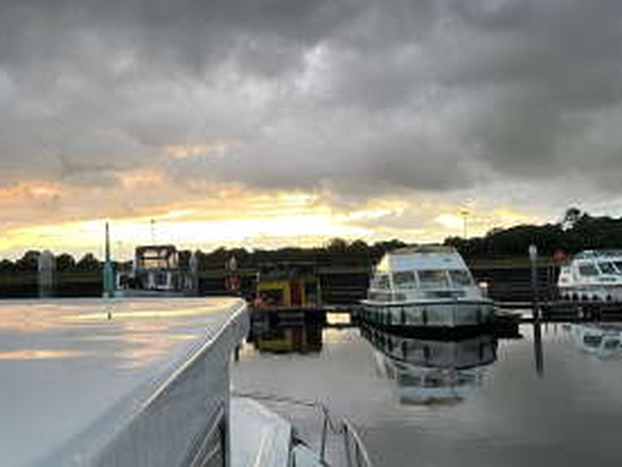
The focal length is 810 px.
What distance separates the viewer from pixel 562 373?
27.8m

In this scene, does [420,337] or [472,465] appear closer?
[472,465]

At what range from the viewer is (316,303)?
50.8 meters

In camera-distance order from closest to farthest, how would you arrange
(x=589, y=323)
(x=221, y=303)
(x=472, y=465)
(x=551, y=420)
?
1. (x=221, y=303)
2. (x=472, y=465)
3. (x=551, y=420)
4. (x=589, y=323)

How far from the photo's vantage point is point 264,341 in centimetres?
3969

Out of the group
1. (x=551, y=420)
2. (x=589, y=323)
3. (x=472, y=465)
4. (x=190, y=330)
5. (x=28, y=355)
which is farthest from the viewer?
(x=589, y=323)

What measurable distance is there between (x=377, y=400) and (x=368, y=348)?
1275 cm

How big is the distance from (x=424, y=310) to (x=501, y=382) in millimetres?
9596

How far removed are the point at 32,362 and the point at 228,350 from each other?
84 centimetres

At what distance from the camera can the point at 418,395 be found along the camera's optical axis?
76.0 ft

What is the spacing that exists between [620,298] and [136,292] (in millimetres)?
32531

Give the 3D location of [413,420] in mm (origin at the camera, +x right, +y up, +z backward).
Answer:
(2353, -4420, -19712)

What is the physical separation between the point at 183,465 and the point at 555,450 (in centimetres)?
1646

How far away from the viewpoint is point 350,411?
21.0m

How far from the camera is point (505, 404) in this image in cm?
2181

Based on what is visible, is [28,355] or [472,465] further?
[472,465]

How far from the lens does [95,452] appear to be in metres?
1.04

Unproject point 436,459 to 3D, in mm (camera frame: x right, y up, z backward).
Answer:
(2327, -4303, -15991)

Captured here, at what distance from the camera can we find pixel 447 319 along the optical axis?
3527cm

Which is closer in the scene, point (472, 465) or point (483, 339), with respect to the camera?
point (472, 465)

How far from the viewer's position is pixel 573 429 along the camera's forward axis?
18.9 m

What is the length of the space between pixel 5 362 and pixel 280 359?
3075 centimetres

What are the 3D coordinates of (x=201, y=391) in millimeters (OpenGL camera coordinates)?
(-278, -400, -2039)
